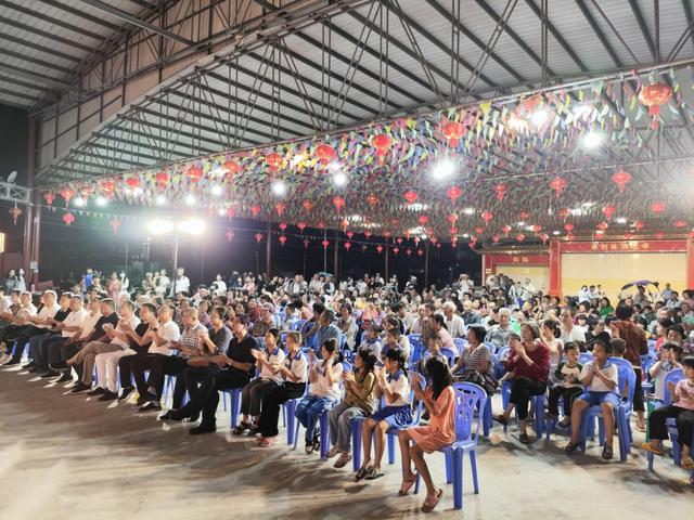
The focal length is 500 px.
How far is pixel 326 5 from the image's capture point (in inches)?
239

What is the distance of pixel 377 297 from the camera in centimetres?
1070

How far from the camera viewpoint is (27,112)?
45.2 ft

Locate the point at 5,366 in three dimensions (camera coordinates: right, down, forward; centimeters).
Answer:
(-495, 155, 720)

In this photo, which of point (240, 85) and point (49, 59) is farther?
point (49, 59)

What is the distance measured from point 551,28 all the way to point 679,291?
16.7m

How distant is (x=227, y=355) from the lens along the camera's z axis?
494 centimetres

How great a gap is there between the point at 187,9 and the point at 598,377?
27.4 feet

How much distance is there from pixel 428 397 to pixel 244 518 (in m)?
1.39

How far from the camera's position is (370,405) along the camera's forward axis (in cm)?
383

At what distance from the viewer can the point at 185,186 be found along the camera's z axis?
13477mm

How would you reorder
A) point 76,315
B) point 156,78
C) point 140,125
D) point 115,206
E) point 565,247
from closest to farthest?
point 76,315, point 156,78, point 140,125, point 115,206, point 565,247

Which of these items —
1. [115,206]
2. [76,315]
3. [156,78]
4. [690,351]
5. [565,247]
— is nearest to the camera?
[690,351]

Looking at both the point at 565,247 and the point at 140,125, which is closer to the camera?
the point at 140,125

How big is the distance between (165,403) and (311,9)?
5061 mm

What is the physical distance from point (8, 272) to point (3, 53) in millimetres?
6157

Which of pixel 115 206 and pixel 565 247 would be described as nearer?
pixel 115 206

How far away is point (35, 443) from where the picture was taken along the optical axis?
4203 millimetres

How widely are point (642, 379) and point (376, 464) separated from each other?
3.50 metres

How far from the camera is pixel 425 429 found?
3.29 meters

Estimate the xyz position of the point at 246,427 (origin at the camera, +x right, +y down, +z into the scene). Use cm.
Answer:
(-92, 154, 455)

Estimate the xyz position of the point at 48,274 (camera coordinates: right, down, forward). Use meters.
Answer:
(-9.38, 0.46, 15.56)

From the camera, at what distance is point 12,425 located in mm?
4668
